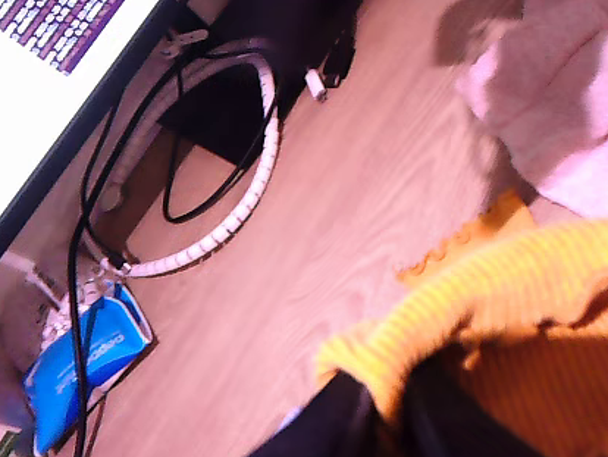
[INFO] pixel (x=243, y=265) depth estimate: 50.8 centimetres.
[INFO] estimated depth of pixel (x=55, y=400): 52.6 centimetres.
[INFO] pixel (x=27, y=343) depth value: 60.0 centimetres.
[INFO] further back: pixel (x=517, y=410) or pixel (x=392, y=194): Pixel (x=392, y=194).
